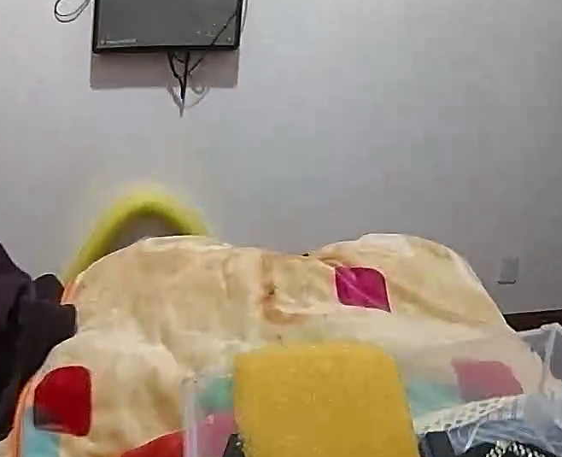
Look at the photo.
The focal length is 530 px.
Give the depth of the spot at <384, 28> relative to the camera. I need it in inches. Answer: 58.1
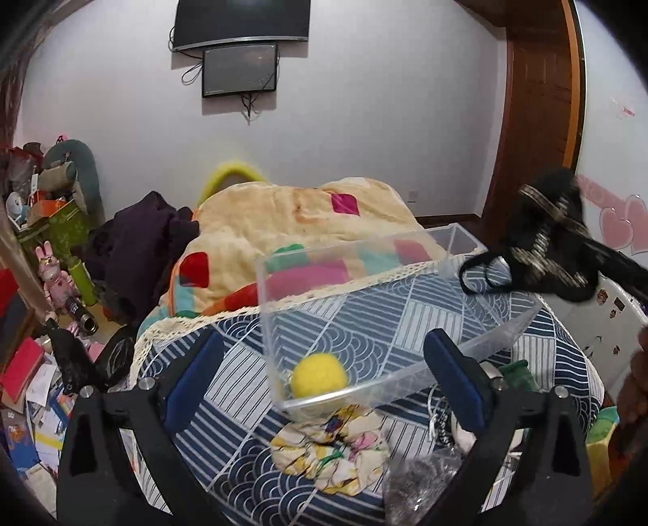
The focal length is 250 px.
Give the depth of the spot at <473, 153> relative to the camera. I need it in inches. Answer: 66.8
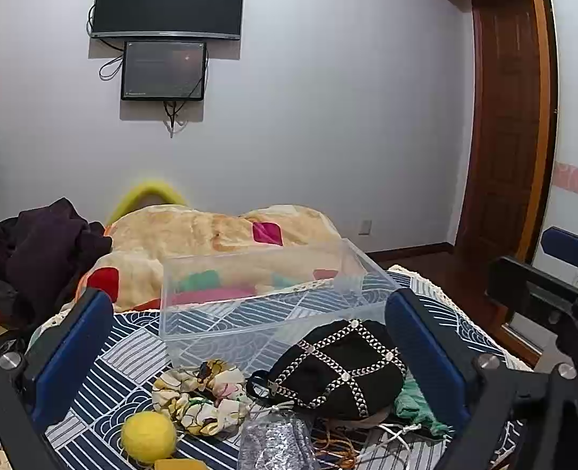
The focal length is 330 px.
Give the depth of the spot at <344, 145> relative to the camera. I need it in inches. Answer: 70.6
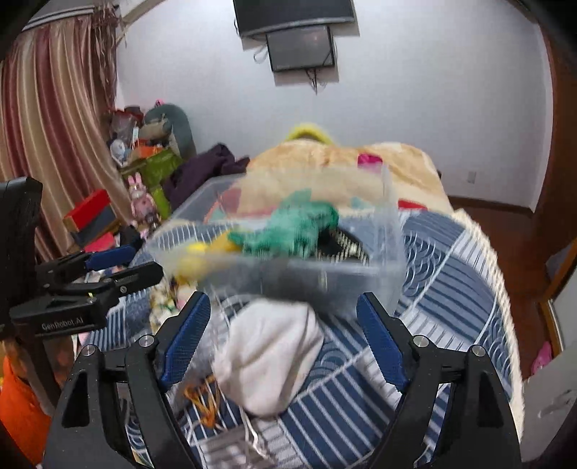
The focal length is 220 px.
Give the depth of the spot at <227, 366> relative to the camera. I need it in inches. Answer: 5.3
